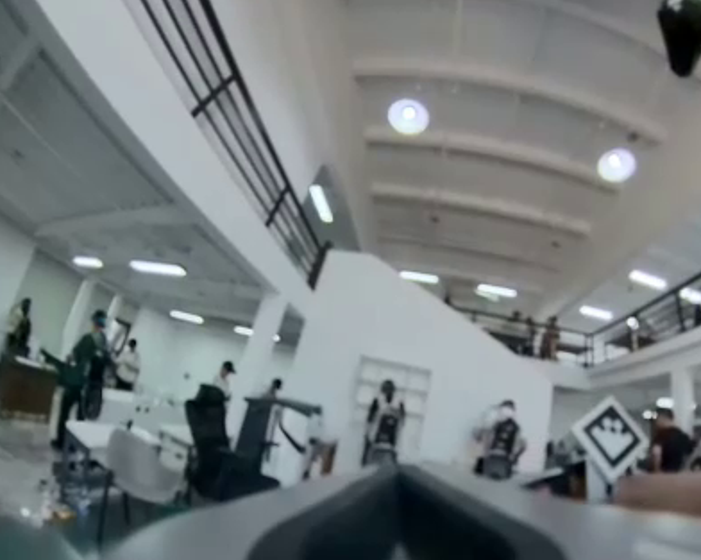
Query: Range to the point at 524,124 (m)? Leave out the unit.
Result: 4.21
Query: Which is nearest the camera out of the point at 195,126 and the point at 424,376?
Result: point at 195,126
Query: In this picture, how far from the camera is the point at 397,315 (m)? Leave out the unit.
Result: 3.99
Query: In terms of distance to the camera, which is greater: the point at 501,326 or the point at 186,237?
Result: point at 501,326
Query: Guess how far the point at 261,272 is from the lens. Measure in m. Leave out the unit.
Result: 3.07
